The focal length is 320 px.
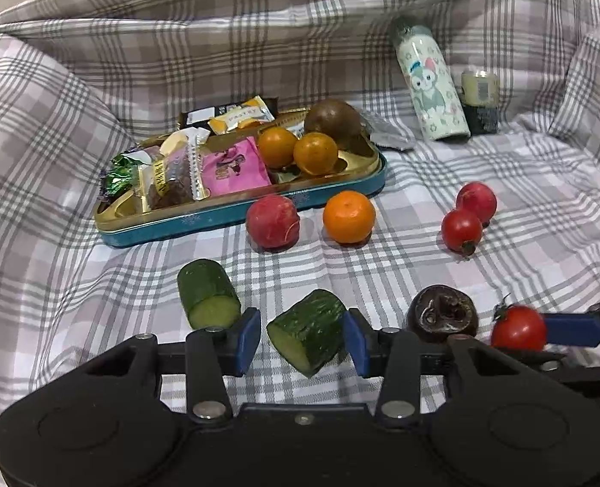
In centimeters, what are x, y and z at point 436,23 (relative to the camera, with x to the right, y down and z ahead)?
(19.9, -32.3, 35.5)

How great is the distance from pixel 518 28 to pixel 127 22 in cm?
53.9

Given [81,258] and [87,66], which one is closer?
[81,258]

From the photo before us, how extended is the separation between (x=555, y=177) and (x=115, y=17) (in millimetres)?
611

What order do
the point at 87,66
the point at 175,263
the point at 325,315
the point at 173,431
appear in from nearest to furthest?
the point at 173,431 → the point at 325,315 → the point at 175,263 → the point at 87,66

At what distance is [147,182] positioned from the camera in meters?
0.28

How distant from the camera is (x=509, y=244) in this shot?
0.22 meters

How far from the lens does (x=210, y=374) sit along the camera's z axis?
2.92 inches

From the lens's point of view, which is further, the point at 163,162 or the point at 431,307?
the point at 163,162

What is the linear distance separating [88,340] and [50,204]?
193 mm

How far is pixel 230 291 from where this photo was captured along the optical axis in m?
0.19

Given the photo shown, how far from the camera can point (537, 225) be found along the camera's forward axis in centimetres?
23.5

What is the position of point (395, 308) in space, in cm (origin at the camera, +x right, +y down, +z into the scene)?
(6.2, 4.2, 19.9)

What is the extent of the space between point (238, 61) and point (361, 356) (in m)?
0.42

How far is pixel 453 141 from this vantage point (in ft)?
1.18

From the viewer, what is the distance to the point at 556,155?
313 millimetres

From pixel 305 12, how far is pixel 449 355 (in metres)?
0.41

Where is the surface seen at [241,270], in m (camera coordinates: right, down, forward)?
(-0.045, 0.021, 0.241)

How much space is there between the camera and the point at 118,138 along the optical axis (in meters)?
0.38

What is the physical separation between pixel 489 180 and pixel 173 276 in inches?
12.75

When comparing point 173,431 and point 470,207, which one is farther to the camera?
point 470,207

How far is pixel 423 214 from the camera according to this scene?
0.865 ft

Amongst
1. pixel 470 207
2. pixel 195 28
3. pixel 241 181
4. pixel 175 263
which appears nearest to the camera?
pixel 470 207
